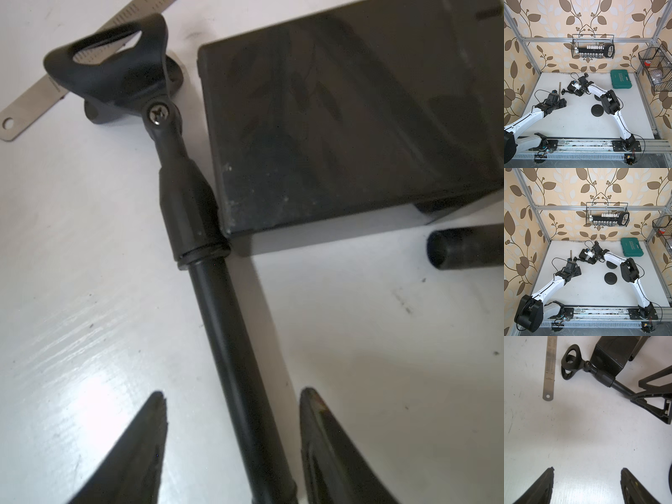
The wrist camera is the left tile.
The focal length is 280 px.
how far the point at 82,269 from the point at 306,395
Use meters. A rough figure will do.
0.12 m
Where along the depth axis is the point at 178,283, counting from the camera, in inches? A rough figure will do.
5 in
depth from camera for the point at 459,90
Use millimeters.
101 mm
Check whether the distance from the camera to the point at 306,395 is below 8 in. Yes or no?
yes
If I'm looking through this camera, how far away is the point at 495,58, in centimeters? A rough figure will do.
10 cm
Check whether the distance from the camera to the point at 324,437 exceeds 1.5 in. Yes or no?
yes
